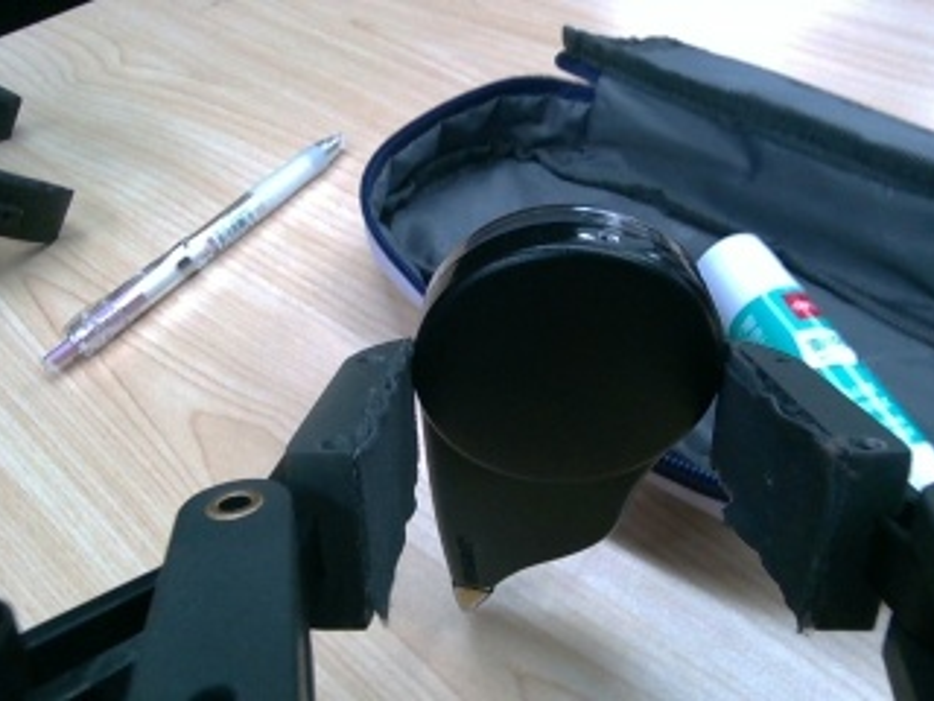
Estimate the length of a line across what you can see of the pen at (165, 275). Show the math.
Real size ~ 14.2 cm
Edge pixels: (43, 364), (341, 148)
Size in pixels = sqrt((341 - 43)**2 + (364 - 148)**2) = 368 px
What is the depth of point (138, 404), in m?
0.21
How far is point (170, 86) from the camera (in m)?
0.33
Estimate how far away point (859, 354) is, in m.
0.20
